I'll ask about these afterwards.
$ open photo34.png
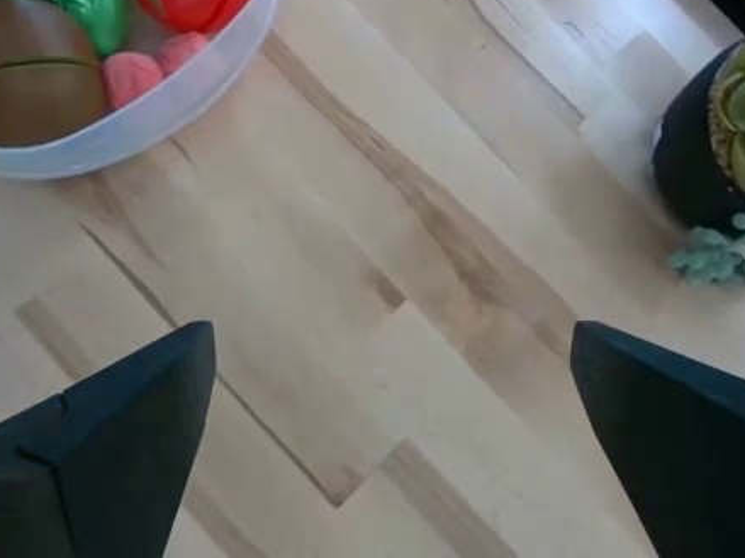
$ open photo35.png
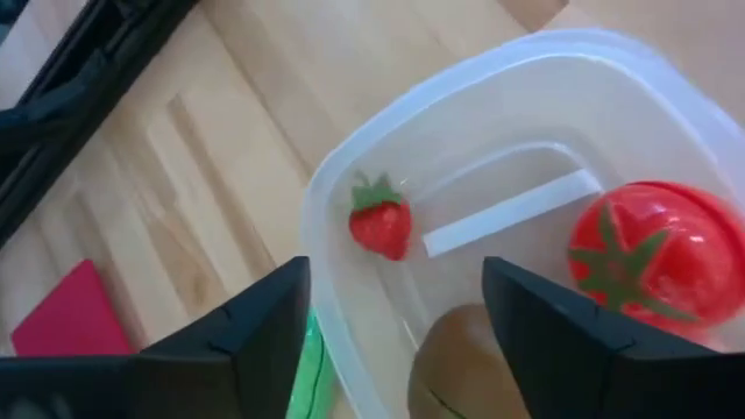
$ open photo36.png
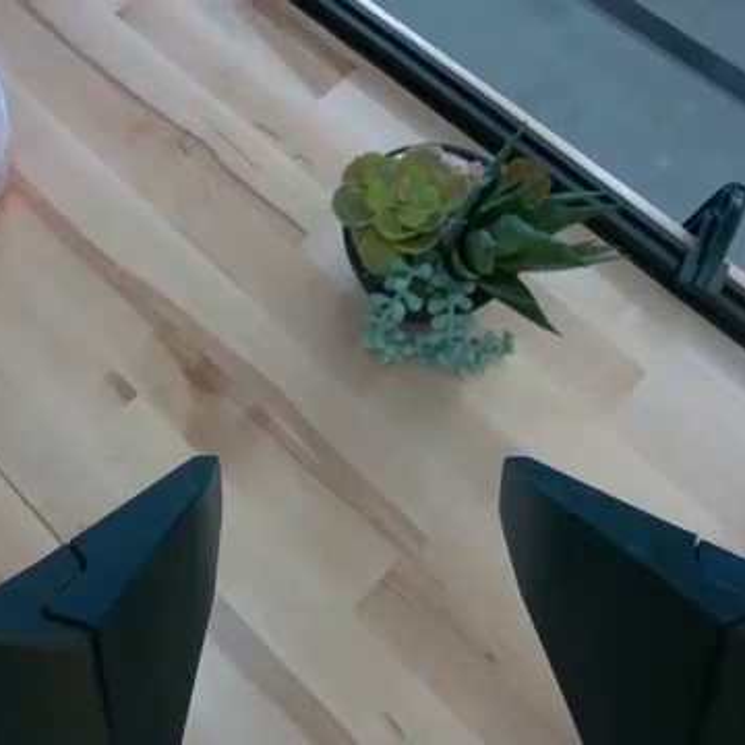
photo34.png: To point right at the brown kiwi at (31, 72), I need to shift 13.6 cm to the left and 4.7 cm up.
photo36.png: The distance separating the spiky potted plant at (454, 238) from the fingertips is 24.5 cm.
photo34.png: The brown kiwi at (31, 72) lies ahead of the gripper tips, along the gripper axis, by 12.6 cm.
